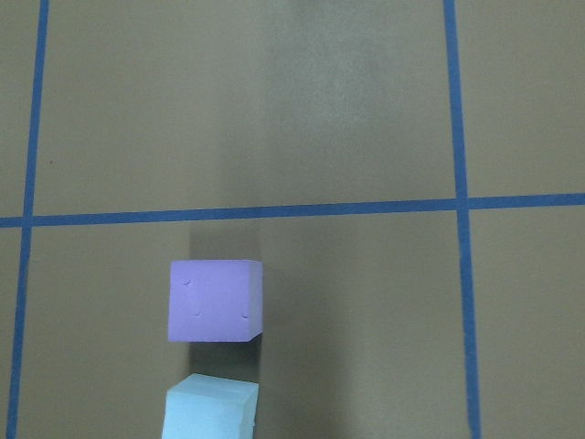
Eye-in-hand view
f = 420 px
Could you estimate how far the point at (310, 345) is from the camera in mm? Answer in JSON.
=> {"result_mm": 359}
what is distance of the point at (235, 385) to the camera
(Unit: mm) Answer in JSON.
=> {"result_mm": 346}
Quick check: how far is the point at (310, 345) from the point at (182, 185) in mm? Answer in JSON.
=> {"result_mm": 184}
